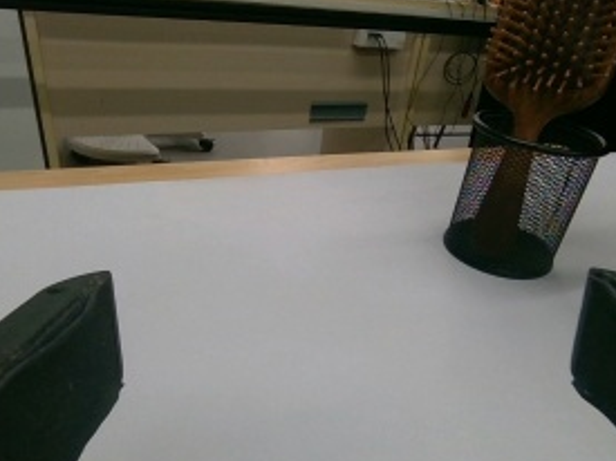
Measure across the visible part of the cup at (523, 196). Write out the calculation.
Real size ≈ 7.3 cm
Edges: (465, 181), (573, 209)
Apparent size = √((573 - 465)² + (209 - 181)²) = 112 px
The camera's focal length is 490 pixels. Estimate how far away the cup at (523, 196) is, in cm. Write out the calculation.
Distance = focal length × real size / apparent size = 490 × 7.3 / 112 = 31.9 cm
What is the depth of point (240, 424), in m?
0.217
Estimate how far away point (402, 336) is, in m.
0.280
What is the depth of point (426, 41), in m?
1.579
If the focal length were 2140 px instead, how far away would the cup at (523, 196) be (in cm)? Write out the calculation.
Distance = focal length × real size / apparent size = 2140 × 7.3 / 112 = 139.5 cm
